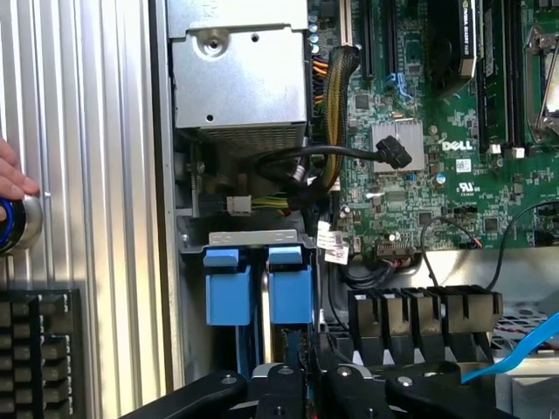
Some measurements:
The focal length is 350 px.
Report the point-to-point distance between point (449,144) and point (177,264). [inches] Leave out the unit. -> 10.3
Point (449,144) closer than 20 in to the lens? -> Yes
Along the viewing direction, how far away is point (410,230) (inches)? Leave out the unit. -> 12.1
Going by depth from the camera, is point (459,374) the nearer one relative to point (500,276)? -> Yes
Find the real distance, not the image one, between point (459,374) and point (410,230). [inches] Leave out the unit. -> 5.8
